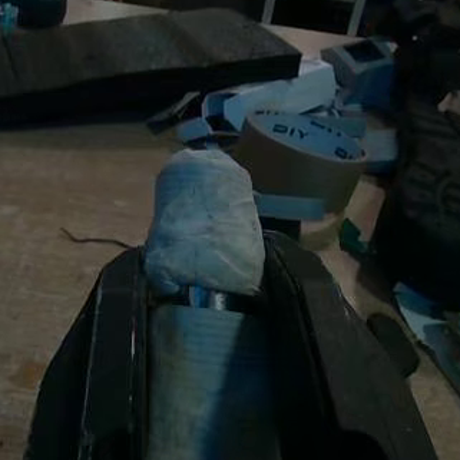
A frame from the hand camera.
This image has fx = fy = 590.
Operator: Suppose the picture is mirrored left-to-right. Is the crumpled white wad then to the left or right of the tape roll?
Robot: Right.
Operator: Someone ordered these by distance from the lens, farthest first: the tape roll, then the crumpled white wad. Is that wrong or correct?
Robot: Correct.
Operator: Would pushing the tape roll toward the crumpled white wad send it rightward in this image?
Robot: No.
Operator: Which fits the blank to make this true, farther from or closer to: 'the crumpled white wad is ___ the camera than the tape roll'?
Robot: Closer to.
